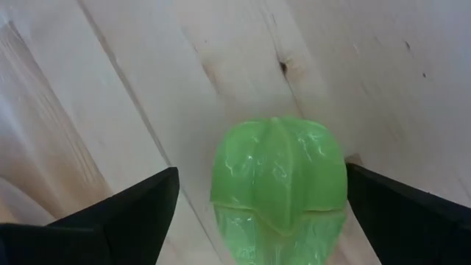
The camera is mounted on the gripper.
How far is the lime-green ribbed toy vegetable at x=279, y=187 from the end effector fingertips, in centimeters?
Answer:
2.8 cm
